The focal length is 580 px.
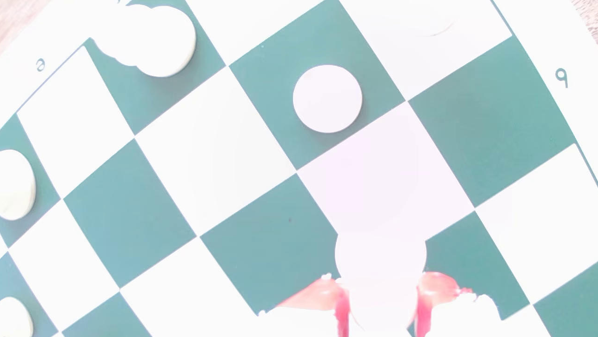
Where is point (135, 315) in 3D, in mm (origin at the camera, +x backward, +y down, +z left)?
(-185, 50, 58)

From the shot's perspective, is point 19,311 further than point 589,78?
Yes

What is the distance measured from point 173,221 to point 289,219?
0.123ft

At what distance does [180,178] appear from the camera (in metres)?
0.17

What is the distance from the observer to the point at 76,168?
0.589 feet

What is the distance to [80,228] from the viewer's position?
7.20 inches

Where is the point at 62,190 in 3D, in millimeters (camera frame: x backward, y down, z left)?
(-182, 7, 83)

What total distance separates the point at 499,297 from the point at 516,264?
0.039 ft

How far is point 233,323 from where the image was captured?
179 millimetres

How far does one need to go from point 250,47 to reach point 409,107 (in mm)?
49

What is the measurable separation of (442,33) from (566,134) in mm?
48

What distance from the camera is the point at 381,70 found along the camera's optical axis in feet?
0.53

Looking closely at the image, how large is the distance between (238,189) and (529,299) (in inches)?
3.79

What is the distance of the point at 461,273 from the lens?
6.54 inches

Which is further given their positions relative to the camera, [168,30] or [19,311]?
[19,311]

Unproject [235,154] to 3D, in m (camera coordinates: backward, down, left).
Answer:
(-0.171, -0.004, 0.019)

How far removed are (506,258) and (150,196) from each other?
0.11m

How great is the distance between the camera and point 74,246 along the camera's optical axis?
184 mm

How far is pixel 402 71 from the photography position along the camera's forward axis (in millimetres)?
160

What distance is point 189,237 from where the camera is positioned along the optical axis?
0.580 feet
